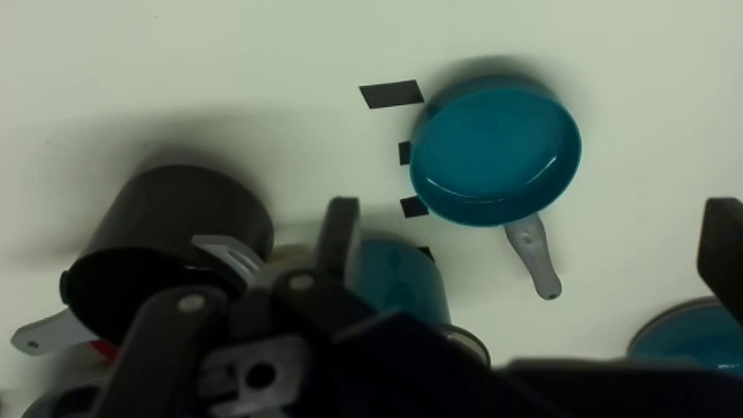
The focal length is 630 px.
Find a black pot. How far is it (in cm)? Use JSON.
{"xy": [181, 202], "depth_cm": 37.9}
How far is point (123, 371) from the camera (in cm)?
9.3
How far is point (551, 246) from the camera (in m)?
0.504
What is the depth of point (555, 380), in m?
0.093
